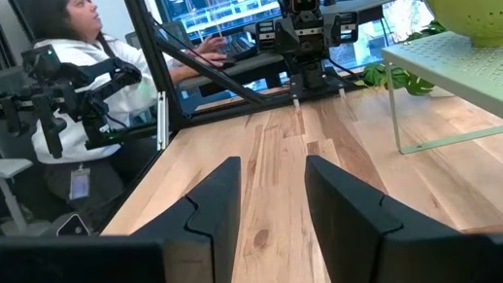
(1) how far to the green bowl at [490, 5] from gripper tips in each direction
Answer in centimetres. Tell me briefly.
Solution: Roughly 18.7cm right, 4.9cm up and 17.5cm forward.
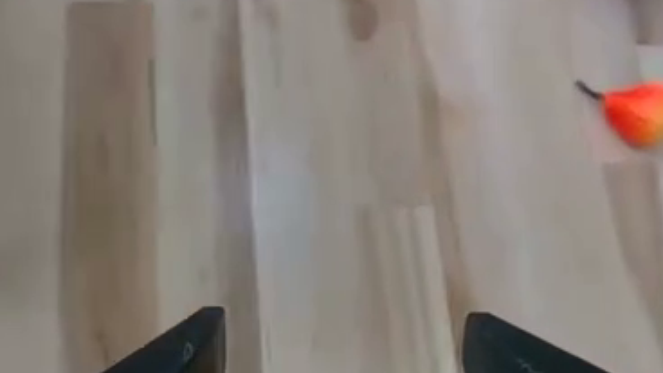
(2) how far to the orange oblong fruit at [642, 107] from gripper tips in each direction
Answer in centimetres. Tell me briefly.
Solution: Roughly 16.5cm right, 2.1cm up and 20.1cm forward.
